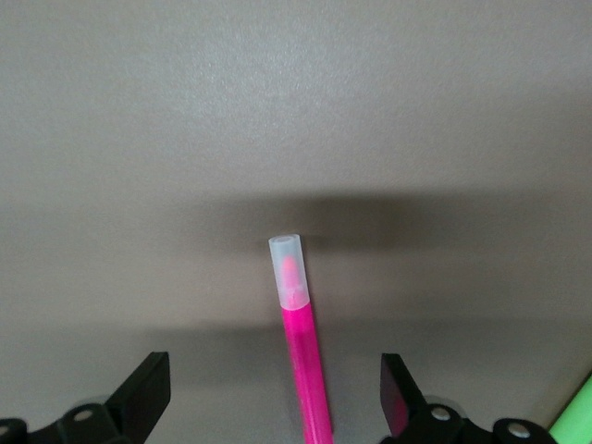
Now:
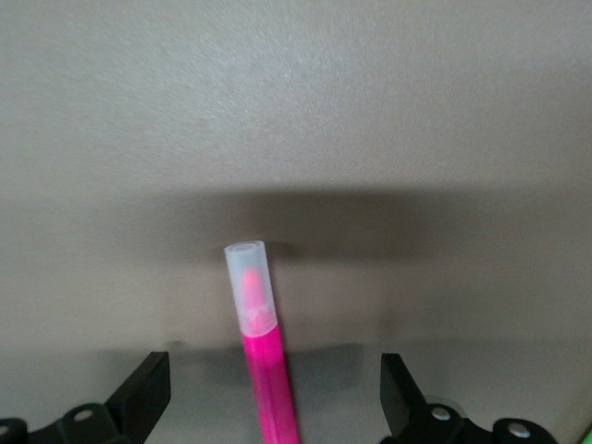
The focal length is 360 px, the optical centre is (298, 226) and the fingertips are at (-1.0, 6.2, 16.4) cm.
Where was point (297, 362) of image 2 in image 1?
[325, 331]
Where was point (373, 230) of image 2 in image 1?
[386, 227]
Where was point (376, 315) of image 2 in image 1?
[389, 296]
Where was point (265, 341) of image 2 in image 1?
[299, 314]
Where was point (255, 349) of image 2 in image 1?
[292, 319]
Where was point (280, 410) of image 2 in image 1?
[311, 370]
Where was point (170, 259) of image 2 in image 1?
[225, 249]
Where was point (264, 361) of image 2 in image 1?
[298, 329]
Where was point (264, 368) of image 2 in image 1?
[298, 335]
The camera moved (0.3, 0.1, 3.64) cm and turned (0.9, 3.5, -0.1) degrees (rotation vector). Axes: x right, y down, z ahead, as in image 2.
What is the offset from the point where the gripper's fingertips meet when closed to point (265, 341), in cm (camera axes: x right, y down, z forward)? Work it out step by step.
Same point in image 1: (299, 314)
Lens distortion: small
Without the rotation = (299, 314) rotated by (-0.9, -3.5, 0.1) degrees = (277, 320)
Shift in y = 320 - 341 = -21 px
Pixels from centre = 320 - 226 = 94 px
Depth = (focal length * move down - pixels from centre * move ahead) / shift = (360 * 0.1 - 94 * 3.64) / (-21) = (36 - 342.16) / (-21) = -306.16 / (-21) = 14.6 cm
Right of the camera = (x - centre x) * depth / focal length = (265 - 298) * 14.6 / 360 = -1.3 cm
Down from the camera = (y - centre y) * depth / focal length = (341 - 226) * 14.6 / 360 = 4.7 cm
From the fingertips = (right, down, depth) - fingertips = (-1.3, 4.7, 14.6) - (-1.0, 6.2, 16.4) = (-0.3, -1.5, -1.8) cm
Between the fingers? maybe
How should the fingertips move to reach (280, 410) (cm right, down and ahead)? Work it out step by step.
Same point in image 1: (311, 370)
Lens distortion: small
Without the rotation = (311, 370) rotated by (-0.9, -3.5, 0.1) degrees = (289, 377)
Shift in y = 377 - 410 = -33 px
Pixels from centre = 377 - 226 = 151 px
Depth = (focal length * move down - pixels from centre * move ahead) / shift = (360 * 0.1 - 151 * 3.64) / (-33) = (36 - 549.64) / (-33) = -513.64 / (-33) = 15.6 cm
Right of the camera = (x - centre x) * depth / focal length = (280 - 298) * 15.6 / 360 = -0.8 cm
Down from the camera = (y - centre y) * depth / focal length = (410 - 226) * 15.6 / 360 = 8.0 cm
From the fingertips = (right, down, depth) - fingertips = (-0.8, 8.0, 15.6) - (-1.0, 6.2, 16.4) = (0.2, 1.8, -0.8) cm
Between the fingers? maybe
